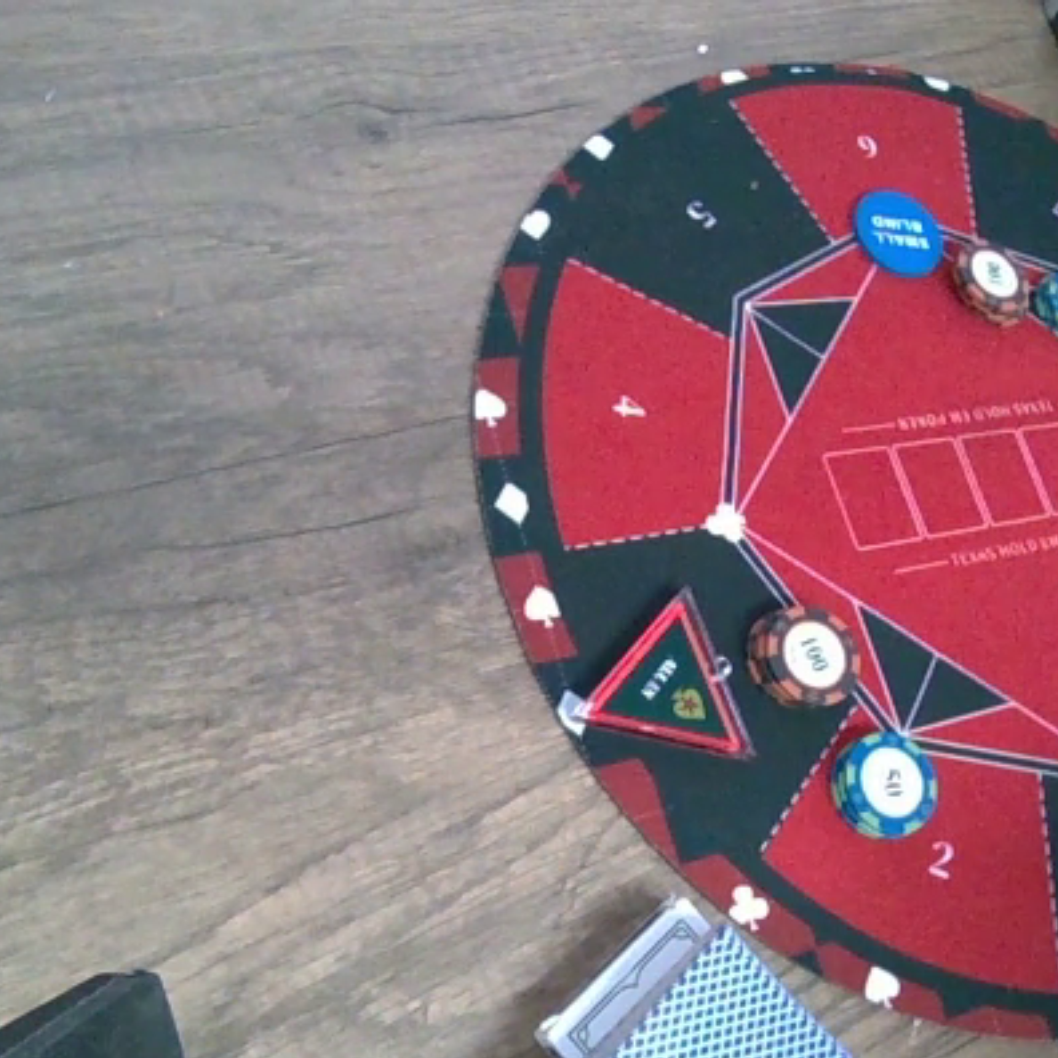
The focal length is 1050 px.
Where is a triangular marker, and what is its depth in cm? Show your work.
Position in the image: (663, 693)
Edges: (590, 724), (714, 673)
Apparent size = √((714 − 590)² + (724 − 673)²) = 134 px
Actual size ≈ 5.2 cm
Depth = focal length × actual size / apparent size = 1050 × 5.2 / 134 = 40.7 cm
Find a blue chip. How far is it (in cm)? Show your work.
Position in the image: (896, 228)
Edges: (869, 193), (928, 272)
Apparent size = √((928 − 869)² + (272 − 193)²) = 99 px
Actual size ≈ 4.9 cm
Depth = focal length × actual size / apparent size = 1050 × 4.9 / 99 = 52.0 cm
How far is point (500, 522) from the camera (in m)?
0.395
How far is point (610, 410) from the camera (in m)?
0.427
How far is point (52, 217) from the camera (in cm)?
37.7
